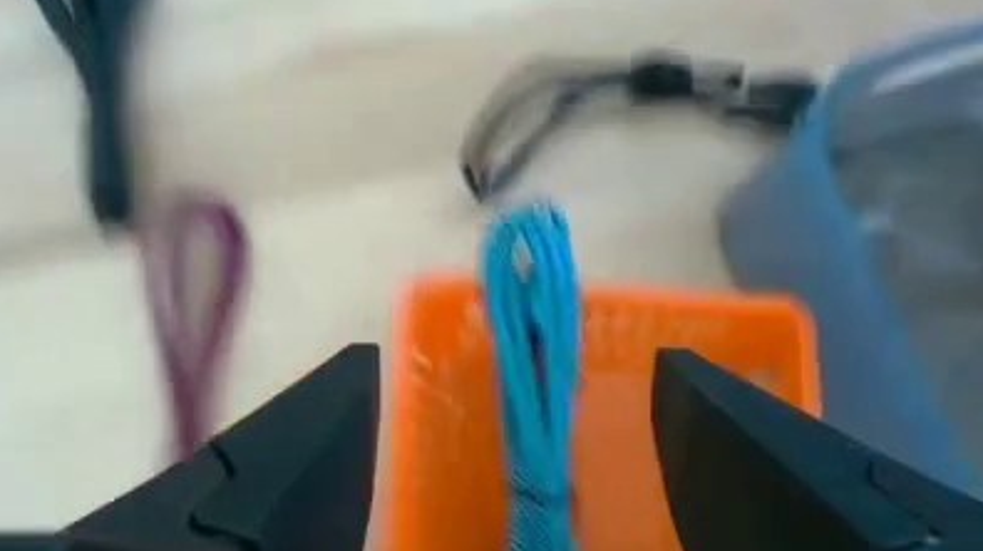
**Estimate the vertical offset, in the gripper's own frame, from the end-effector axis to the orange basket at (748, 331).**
4.4 centimeters down

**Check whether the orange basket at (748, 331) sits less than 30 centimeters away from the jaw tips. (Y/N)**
Y

